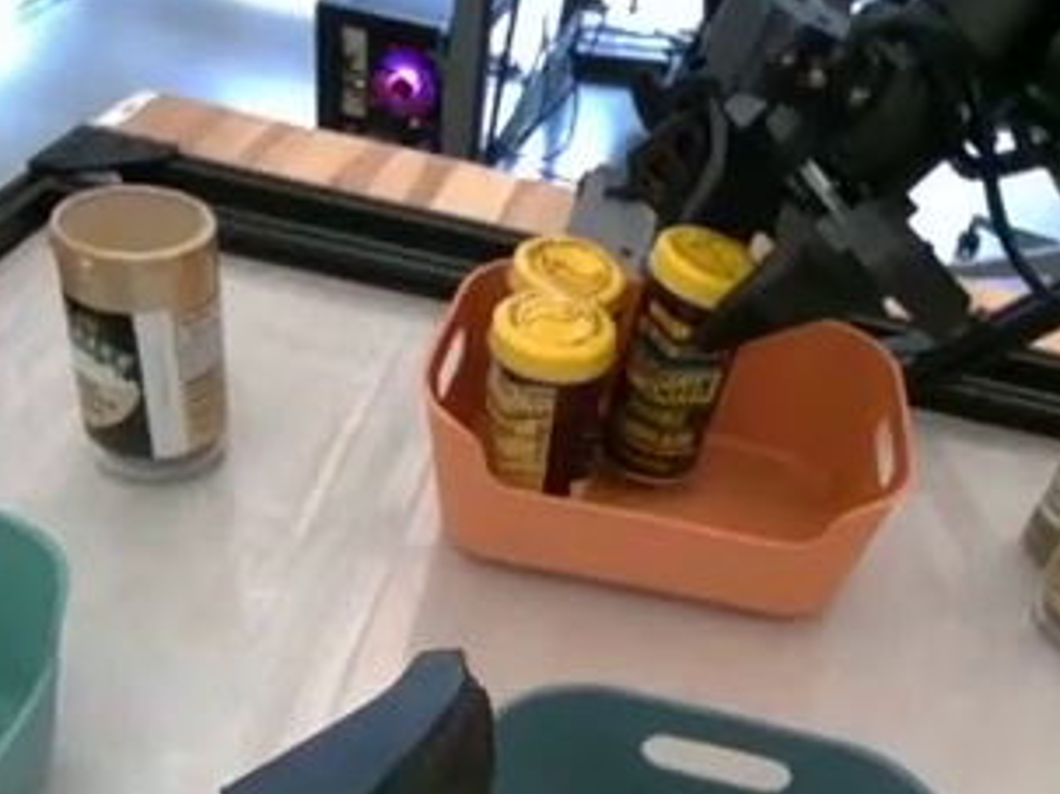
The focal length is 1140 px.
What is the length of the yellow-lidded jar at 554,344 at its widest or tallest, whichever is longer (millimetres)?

It comes to about 79 mm.

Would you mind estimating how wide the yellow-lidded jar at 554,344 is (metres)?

roughly 0.043 m

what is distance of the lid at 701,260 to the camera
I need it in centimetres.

Close to 47.6 cm.

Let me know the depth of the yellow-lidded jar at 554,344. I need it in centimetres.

I'd say 43.2 cm.

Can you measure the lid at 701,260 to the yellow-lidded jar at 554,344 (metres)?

Straight line: 0.083 m.

